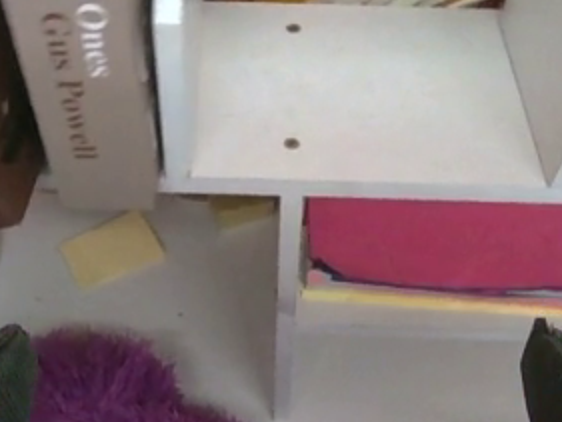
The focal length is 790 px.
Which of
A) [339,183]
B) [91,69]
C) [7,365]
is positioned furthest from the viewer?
[339,183]

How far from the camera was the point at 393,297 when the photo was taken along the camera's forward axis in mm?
472

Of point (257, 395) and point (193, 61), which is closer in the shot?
point (193, 61)

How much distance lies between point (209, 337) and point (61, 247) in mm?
154

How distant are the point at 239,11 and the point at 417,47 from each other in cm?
10.6

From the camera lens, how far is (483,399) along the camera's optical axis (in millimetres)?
574

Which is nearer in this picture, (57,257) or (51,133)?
(51,133)

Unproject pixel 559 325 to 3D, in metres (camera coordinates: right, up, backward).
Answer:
(0.169, -0.069, -0.473)

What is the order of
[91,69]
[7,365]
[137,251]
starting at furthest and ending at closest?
[137,251] → [91,69] → [7,365]

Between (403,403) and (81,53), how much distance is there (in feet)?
1.240

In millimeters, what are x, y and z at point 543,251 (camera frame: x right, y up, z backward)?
(166, -26, -494)

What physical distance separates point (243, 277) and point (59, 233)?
16.6cm

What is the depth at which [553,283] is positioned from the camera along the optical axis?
18.84 inches

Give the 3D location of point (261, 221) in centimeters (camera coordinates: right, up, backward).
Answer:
(-1.7, -0.9, -68.6)

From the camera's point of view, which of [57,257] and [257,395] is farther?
[57,257]

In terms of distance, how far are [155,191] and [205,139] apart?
4.7cm

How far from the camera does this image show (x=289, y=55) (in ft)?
1.448

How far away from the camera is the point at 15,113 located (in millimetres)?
348

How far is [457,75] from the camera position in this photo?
1.416 ft

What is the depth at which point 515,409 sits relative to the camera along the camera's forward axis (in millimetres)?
568

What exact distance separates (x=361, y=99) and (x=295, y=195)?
7.0cm

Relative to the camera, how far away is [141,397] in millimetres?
538

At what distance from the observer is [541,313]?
18.59 inches
